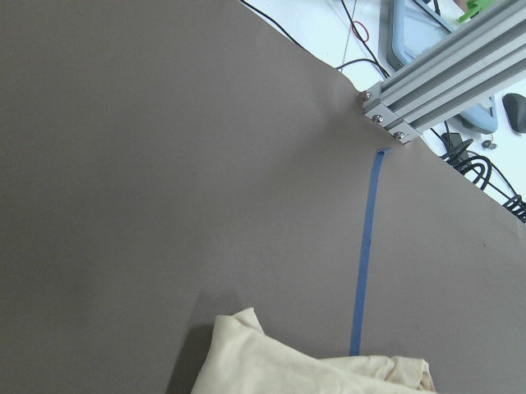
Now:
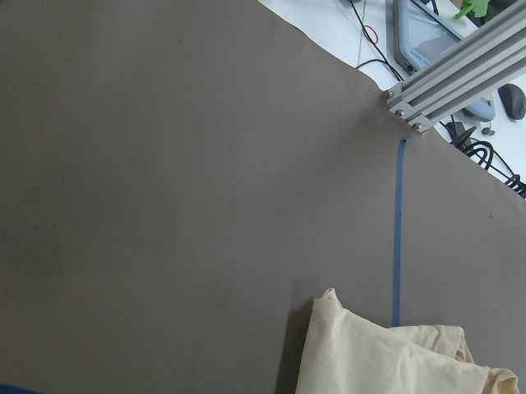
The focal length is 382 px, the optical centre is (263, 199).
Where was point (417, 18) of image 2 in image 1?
[415, 17]
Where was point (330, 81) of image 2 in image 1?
[293, 77]
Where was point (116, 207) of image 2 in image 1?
out of view
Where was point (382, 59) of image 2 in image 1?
[372, 59]
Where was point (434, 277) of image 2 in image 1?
[407, 321]
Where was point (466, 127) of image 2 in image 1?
[463, 139]
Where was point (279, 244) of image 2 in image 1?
[194, 282]
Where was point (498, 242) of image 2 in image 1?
[490, 276]
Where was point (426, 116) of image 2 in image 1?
[410, 123]
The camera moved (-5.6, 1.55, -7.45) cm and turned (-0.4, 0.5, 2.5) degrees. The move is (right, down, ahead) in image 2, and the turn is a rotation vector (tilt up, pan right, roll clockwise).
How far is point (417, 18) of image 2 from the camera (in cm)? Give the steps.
In image 1: (415, 17)
Lens distortion: small
Corrected for the turn = (415, 17) rotated by (0.4, -0.5, -2.5) degrees = (404, 8)
Shift in x = 404 - 417 = -13 px
Pixels from centre = 404 - 263 = 141 px
Depth = (focal length * move right - pixels from centre * move ahead) / shift = (382 * (-5.6) - 141 * (-7.45)) / (-13) = (-2139.2 - (-1050.45)) / (-13) = -1088.75 / (-13) = 83.8 cm
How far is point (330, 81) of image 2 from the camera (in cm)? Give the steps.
In image 1: (293, 77)
Lens distortion: small
Corrected for the turn = (293, 77) rotated by (0.4, -0.5, -2.5) degrees = (284, 73)
Shift in x = 284 - 330 = -46 px
Pixels from centre = 284 - 263 = 21 px
Depth = (focal length * move right - pixels from centre * move ahead) / shift = (382 * (-5.6) - 21 * (-7.45)) / (-46) = (-2139.2 - (-156.45)) / (-46) = -1982.75 / (-46) = 43.1 cm
